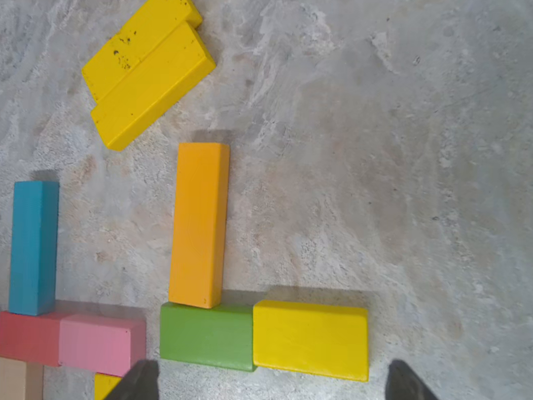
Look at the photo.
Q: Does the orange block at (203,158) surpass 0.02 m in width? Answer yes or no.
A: Yes
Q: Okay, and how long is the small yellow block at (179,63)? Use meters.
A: 0.091 m
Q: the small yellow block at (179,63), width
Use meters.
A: 0.034 m
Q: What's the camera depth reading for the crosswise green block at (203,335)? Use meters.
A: 0.197 m
